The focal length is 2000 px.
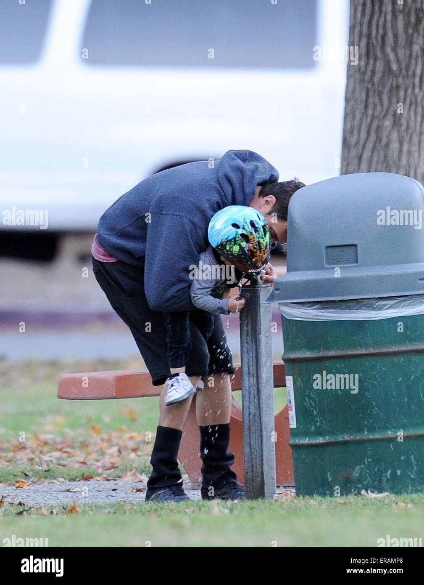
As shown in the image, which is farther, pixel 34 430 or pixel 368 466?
pixel 34 430

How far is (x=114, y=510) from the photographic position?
25.2 feet

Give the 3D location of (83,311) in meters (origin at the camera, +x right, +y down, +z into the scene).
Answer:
(-1.25, 0.18, 19.39)

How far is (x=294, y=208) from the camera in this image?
303 inches

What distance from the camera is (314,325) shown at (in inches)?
300

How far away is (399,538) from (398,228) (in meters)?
1.81

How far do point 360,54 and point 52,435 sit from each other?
3.82 m

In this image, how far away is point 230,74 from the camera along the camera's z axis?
60.3 feet

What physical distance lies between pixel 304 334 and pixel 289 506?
2.58ft

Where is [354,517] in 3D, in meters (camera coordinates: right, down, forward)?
(0.46, 0.73, 6.47)

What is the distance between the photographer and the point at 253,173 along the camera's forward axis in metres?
7.90

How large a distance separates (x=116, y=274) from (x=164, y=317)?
29 cm

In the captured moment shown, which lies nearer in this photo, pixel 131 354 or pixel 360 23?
pixel 360 23

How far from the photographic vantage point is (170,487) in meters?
8.21

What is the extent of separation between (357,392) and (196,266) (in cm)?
78

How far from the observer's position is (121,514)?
7.36 metres

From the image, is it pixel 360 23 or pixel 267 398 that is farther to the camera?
pixel 360 23

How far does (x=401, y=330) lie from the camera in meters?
7.52

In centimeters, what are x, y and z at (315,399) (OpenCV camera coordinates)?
(40, 41, 770)

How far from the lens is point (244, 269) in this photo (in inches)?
299

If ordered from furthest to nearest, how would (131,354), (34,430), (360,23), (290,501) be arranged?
1. (131,354)
2. (34,430)
3. (360,23)
4. (290,501)

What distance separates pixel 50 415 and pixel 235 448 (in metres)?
5.00

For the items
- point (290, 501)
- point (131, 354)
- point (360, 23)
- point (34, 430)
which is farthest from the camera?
point (131, 354)
